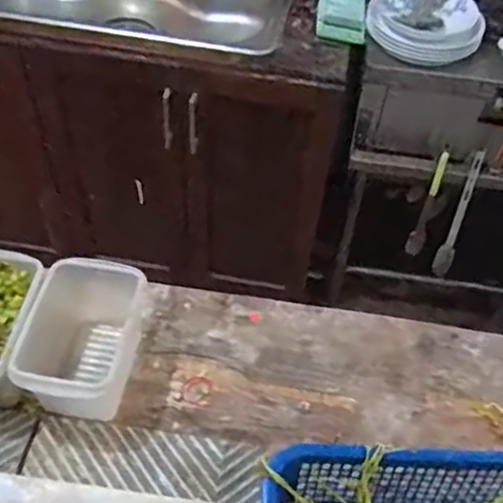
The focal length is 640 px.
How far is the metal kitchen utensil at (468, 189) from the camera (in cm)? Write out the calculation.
Edges: (485, 151), (436, 276)
Actual span ≈ 27.9 cm
Apparent span = √((485 - 436)² + (276 - 151)²) = 134 px
Depth = focal length × actual span / apparent span = 640 × 27.9 / 134 = 133.3 cm
